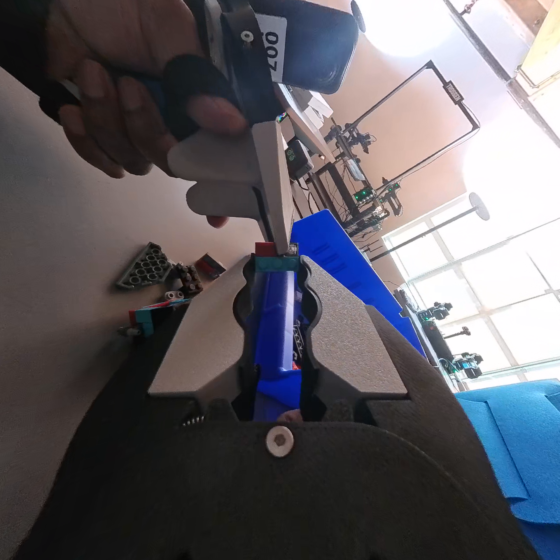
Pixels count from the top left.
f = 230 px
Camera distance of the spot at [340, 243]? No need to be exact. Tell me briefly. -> 33 centimetres from the camera.
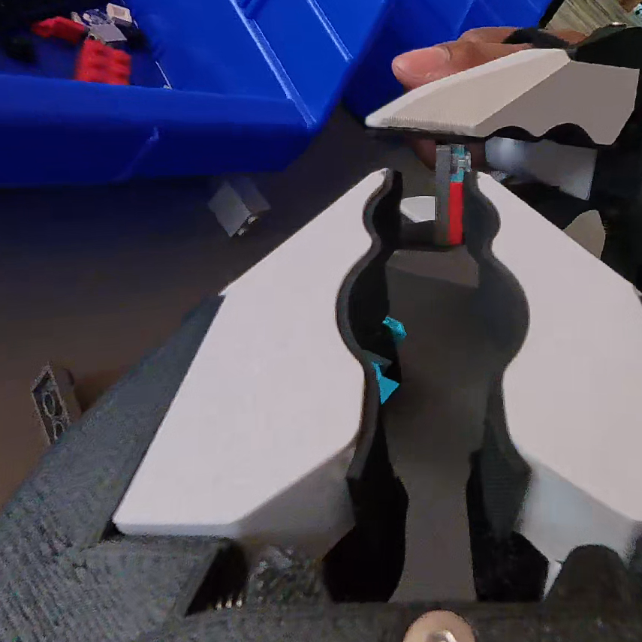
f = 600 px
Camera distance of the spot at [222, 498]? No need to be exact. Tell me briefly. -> 7 centimetres from the camera.
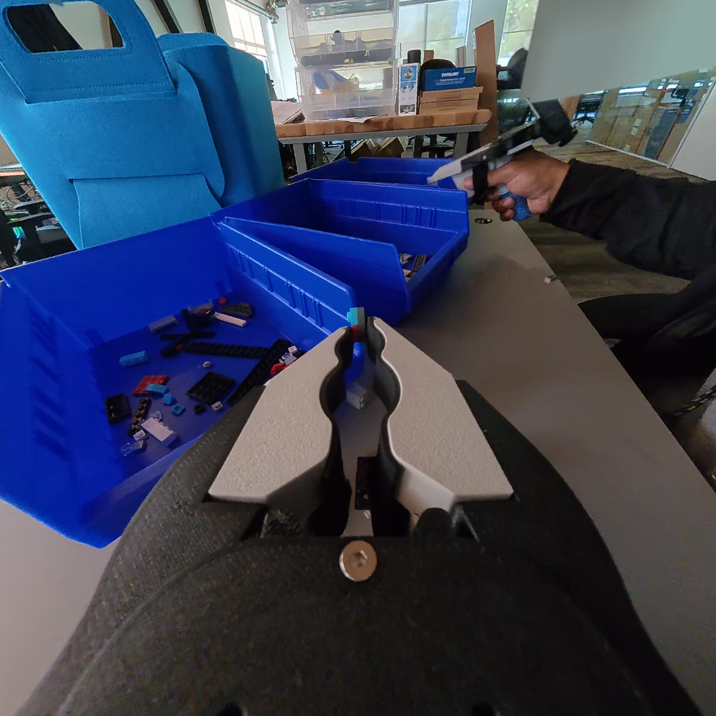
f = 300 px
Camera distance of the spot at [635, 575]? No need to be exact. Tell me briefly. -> 17 centimetres from the camera.
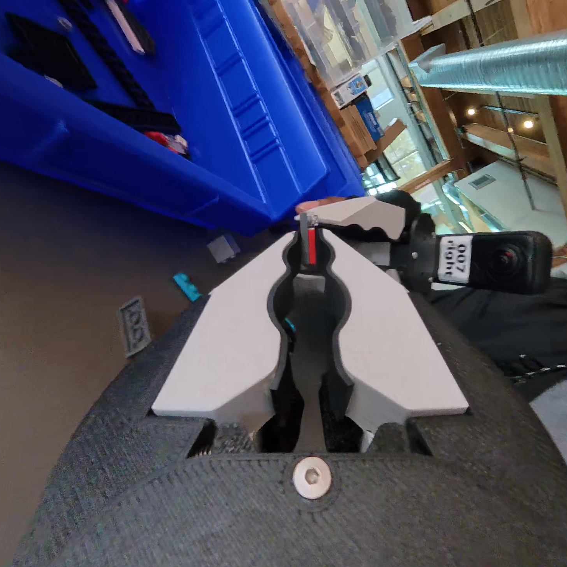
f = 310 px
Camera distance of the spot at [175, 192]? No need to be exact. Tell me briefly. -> 16 centimetres from the camera.
